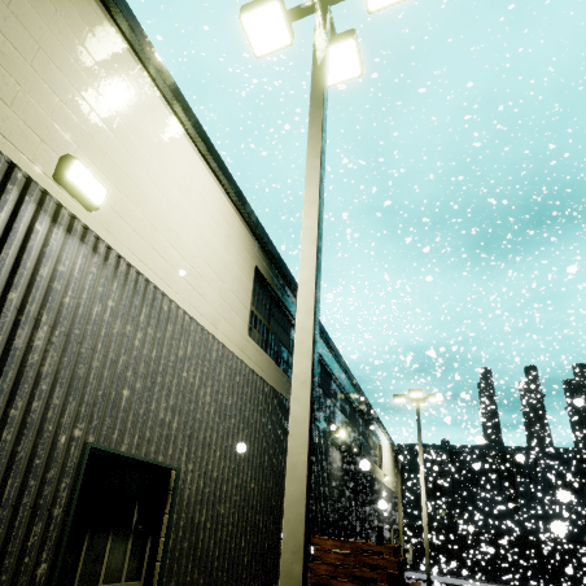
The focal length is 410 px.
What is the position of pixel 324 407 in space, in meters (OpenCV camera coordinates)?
(0.88, 3.41, 12.00)

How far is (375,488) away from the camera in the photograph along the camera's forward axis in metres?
17.7

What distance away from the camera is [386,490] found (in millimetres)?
20844

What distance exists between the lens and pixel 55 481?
314 centimetres

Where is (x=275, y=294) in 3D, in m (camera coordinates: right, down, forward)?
(-0.42, 0.09, 8.93)

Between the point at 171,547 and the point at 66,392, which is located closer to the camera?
the point at 66,392

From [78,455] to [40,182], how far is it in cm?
245

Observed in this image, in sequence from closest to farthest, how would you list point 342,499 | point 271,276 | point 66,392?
point 66,392 < point 271,276 < point 342,499

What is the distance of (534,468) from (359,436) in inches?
2005

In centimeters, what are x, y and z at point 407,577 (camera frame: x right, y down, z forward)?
(980, 2467, 3462)

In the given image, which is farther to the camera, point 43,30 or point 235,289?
point 235,289

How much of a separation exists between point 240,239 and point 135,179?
280 centimetres

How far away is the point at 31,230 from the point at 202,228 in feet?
9.81

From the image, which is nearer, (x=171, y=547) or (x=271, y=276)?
(x=171, y=547)

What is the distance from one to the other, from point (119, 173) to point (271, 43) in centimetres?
390

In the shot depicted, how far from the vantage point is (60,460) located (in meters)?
3.22

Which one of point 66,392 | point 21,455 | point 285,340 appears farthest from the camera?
point 285,340

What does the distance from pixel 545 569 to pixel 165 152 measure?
64208 millimetres

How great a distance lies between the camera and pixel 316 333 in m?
3.90

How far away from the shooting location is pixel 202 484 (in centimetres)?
522

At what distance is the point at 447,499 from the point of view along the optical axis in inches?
2140

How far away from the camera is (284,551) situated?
9.57 ft

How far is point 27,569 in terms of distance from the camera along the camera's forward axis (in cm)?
278
